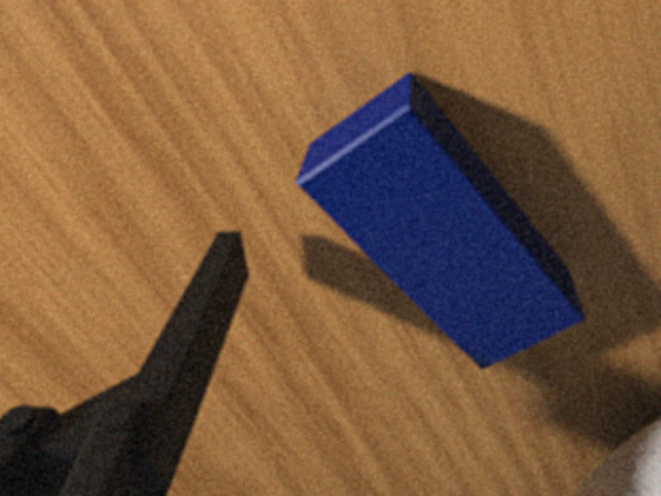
> Estimate depth: the block at 440,224.
4.6 inches
> How far is the surface at 567,323 located from the block at 440,224?
1.6 inches
> How far into the scene is the surface at 79,112, counting from the camera?
5.2 inches
